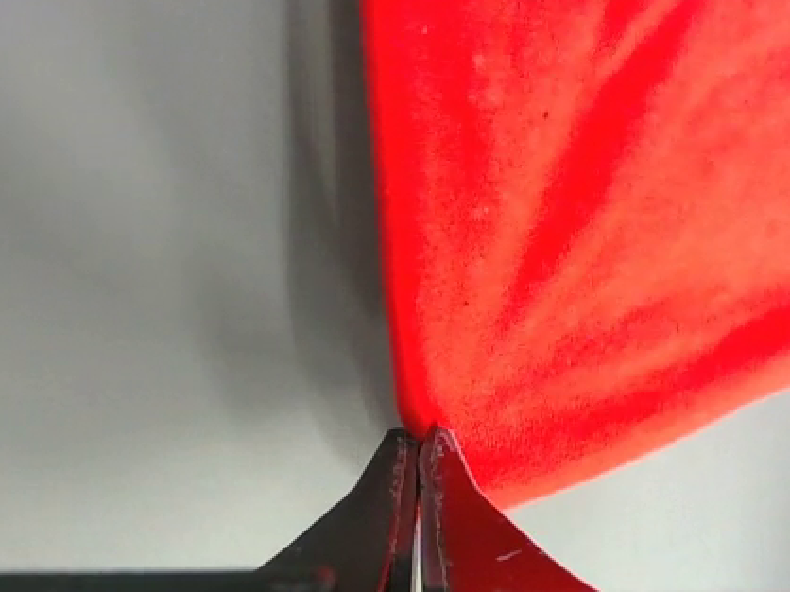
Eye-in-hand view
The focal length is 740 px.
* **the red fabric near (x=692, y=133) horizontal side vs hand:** right
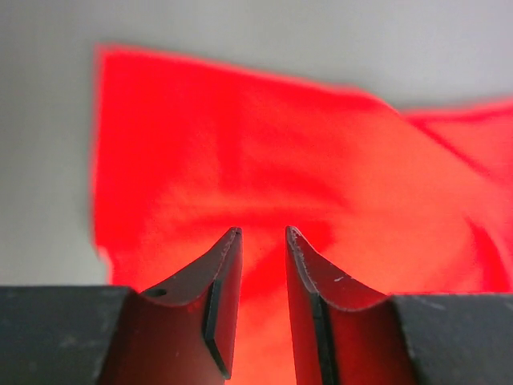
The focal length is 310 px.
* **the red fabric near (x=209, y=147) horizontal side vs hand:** left
